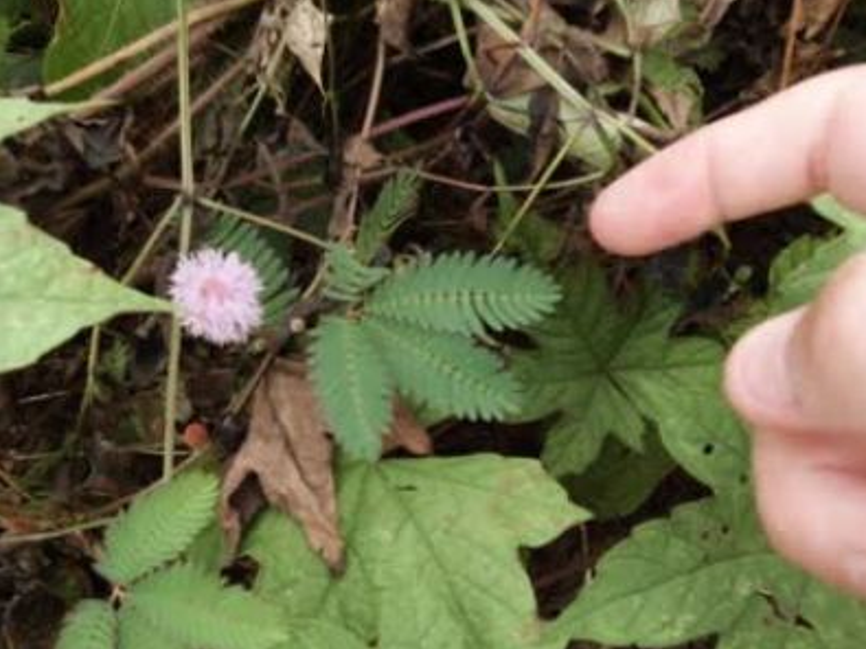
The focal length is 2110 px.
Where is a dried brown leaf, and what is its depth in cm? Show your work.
Position in the image: (288, 461)
Edge pixels: (272, 369), (325, 562)
Size in pixels = √((325 − 272)² + (562 − 369)²) = 200 px
Physical size ≈ 4.5 cm
Distance = focal length × physical size ÷ size in pixels = 2110 × 4.5 ÷ 200 = 47.5 cm
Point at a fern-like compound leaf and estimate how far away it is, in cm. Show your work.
Position in the image: (468, 294)
Edge pixels: (371, 297), (560, 292)
Size in pixels = √((560 − 371)² + (297 − 292)²) = 189 px
Physical size ≈ 4.0 cm
Distance = focal length × physical size ÷ size in pixels = 2110 × 4.0 ÷ 189 = 44.7 cm
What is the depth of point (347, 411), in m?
0.446
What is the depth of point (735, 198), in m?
0.380
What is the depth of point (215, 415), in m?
0.492
